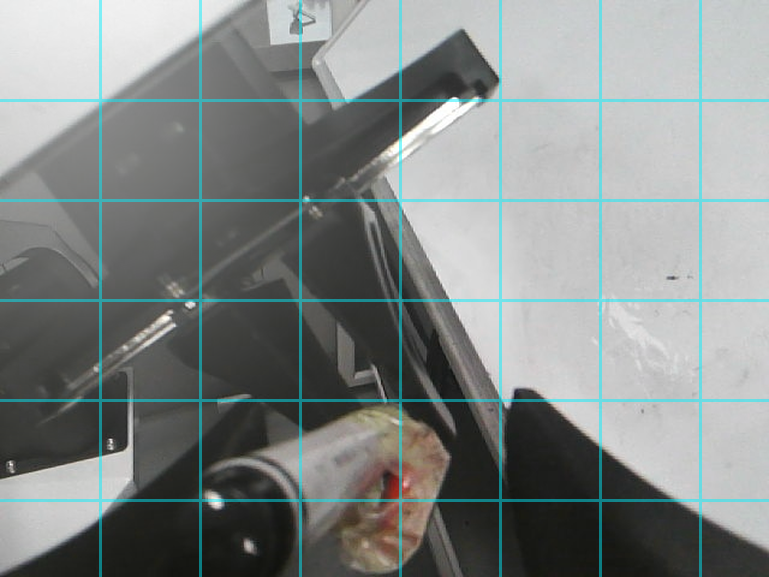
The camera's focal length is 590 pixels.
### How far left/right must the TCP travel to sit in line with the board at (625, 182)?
Right by 15.3 cm.

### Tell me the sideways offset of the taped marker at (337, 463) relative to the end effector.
Left by 0.9 cm.

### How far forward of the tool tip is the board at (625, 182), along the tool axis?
Approx. 27.2 cm.

